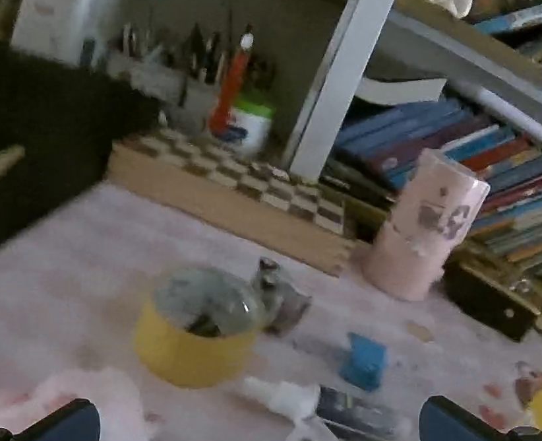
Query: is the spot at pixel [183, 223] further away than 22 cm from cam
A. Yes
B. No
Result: A
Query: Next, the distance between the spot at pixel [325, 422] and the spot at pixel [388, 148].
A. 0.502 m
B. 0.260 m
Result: A
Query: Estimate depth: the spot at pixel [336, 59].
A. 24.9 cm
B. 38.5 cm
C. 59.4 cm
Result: C
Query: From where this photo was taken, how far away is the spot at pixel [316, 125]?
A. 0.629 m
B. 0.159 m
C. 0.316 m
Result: A
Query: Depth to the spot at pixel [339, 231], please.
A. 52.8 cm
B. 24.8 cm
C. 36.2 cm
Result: A
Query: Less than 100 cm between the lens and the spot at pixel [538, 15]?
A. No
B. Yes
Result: B
